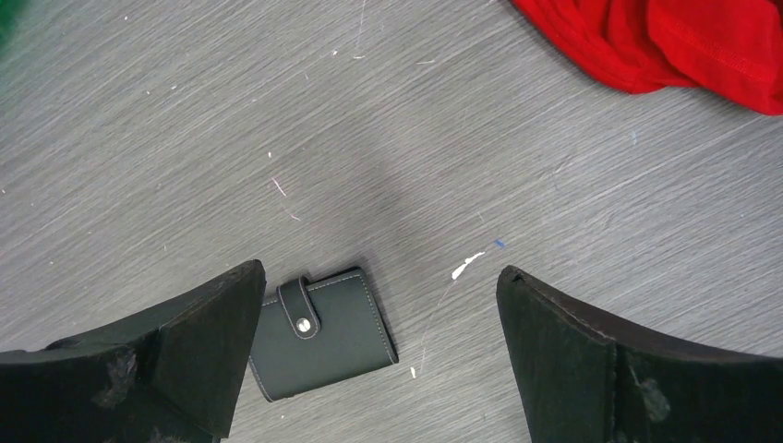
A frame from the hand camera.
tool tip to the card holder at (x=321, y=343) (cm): 15.7
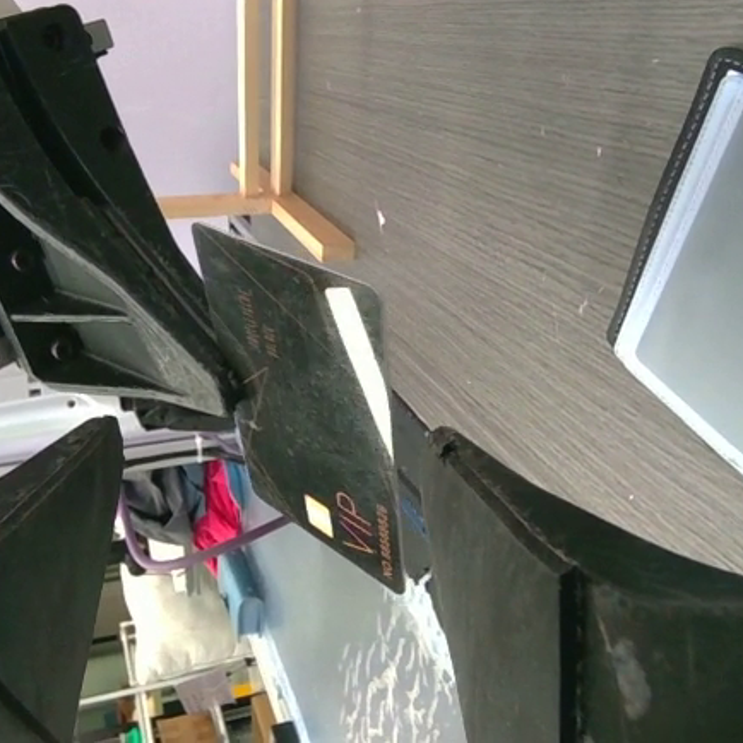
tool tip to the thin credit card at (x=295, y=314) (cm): 2.4
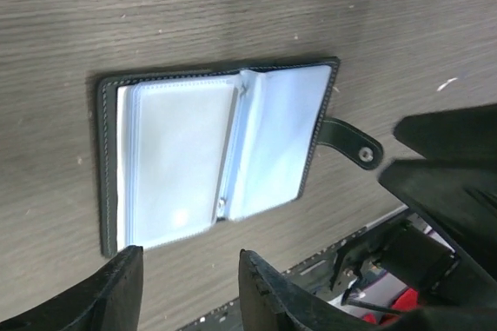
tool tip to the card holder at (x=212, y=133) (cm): 7.4
